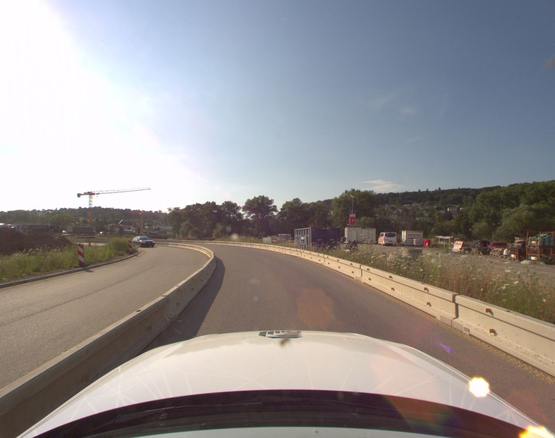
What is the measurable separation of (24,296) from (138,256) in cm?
1673

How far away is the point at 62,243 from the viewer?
2619 cm

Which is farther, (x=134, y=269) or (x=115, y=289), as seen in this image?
(x=134, y=269)

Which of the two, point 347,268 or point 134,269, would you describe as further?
point 134,269

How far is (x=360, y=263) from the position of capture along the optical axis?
27.1 ft

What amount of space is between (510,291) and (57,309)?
869cm

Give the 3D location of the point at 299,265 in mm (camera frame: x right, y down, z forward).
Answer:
(1037, 2186, 12135)

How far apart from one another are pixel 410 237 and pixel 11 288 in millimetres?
41620

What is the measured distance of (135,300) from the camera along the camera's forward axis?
6.35 m

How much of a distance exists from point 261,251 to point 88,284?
46.7 feet

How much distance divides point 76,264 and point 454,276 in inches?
705

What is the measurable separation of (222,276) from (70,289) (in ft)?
15.6

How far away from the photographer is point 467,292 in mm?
4618

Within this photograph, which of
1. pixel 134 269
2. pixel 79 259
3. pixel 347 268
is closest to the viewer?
pixel 347 268

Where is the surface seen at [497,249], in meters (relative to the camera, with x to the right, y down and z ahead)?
(17.46, 2.41, 20.52)

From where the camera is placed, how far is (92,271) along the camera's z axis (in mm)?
12593

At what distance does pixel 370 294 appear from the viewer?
20.3 ft

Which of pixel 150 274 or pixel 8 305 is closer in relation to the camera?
pixel 8 305

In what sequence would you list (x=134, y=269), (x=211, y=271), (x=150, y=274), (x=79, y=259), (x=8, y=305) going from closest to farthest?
(x=8, y=305)
(x=211, y=271)
(x=150, y=274)
(x=134, y=269)
(x=79, y=259)

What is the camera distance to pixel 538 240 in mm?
15908

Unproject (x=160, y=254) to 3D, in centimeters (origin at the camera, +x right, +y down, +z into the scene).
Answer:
(-1059, 318, 2336)

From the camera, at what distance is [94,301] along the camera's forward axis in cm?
641

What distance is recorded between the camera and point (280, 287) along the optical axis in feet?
23.7
